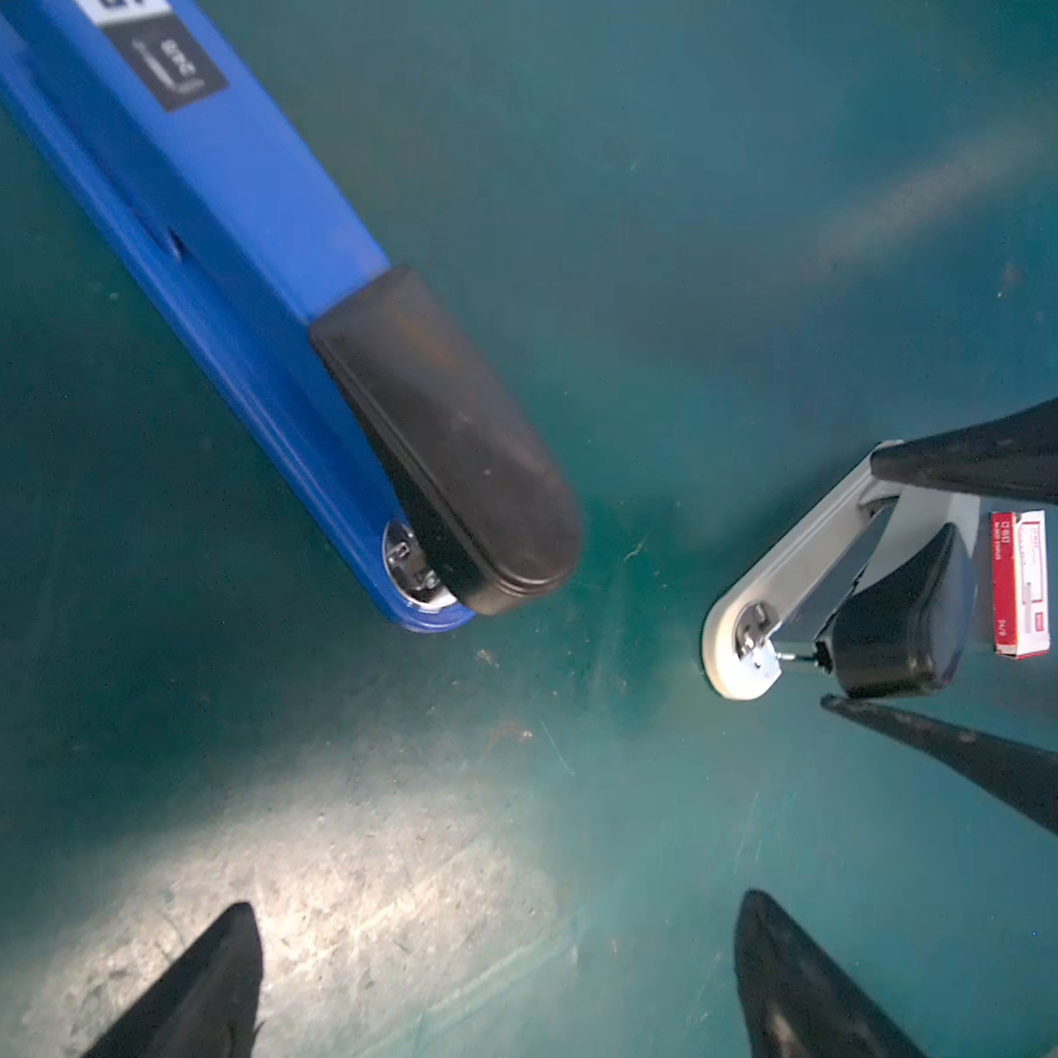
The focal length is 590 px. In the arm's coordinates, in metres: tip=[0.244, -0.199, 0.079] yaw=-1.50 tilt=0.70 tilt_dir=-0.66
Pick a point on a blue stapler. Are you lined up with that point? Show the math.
Blue stapler: pixel (247, 274)
Spot straight below the gripper: (353, 801)
Error right in the image ≈ -0.033 m
Error up in the image ≈ 0.104 m
Image right, in the arm's axes = (cos(yaw), sin(yaw)) = (cos(-1.50), sin(-1.50)) = (0.071, -0.997)
Image up, in the arm's axes = (-sin(yaw), cos(yaw)) = (0.997, 0.071)
Move = error right × image right + error up × image up = -0.033 × (0.071, -0.997) + 0.104 × (0.997, 0.071) = (0.101, 0.040) m
Goal = tip + move = (0.244, -0.199) + (0.101, 0.040) = (0.345, -0.159) m
Distance to move = √(0.101² + 0.040²) = 0.109 m
Lined up (within 0.02 m)? 0.109 ≥ 0.02, so no
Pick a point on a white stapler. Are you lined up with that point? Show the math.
White stapler: pixel (891, 614)
Spot straight below the gripper: (353, 801)
Error right in the image ≈ 0.136 m
Error up in the image ≈ 0.044 m
Image right, in the arm's axes = (cos(yaw), sin(yaw)) = (cos(-1.50), sin(-1.50)) = (0.071, -0.997)
Image up, in the arm's axes = (-sin(yaw), cos(yaw)) = (0.997, 0.071)
Move = error right × image right + error up × image up = 0.136 × (0.071, -0.997) + 0.044 × (0.997, 0.071) = (0.054, -0.132) m
Goal = tip + move = (0.244, -0.199) + (0.054, -0.132) = (0.298, -0.331) m
Distance to move = √(0.054² + (-0.132)²) = 0.143 m
Lined up (within 0.02 m)? 0.143 ≥ 0.02, so no
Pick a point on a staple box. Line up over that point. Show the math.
Staple box: pixel (1021, 587)
Spot straight below the gripper: (353, 801)
Error right in the image ≈ 0.363 m
Error up in the image ≈ 0.056 m
Image right, in the arm's axes = (cos(yaw), sin(yaw)) = (cos(-1.50), sin(-1.50)) = (0.071, -0.997)
Image up, in the arm's axes = (-sin(yaw), cos(yaw)) = (0.997, 0.071)
Move = error right × image right + error up × image up = 0.363 × (0.071, -0.997) + 0.056 × (0.997, 0.071) = (0.082, -0.358) m
Goal = tip + move = (0.244, -0.199) + (0.082, -0.358) = (0.326, -0.557) m
Distance to move = √(0.082² + (-0.358)²) = 0.367 m
Lined up before the move (within 0.02 m)? 0.367 ≥ 0.02, so no
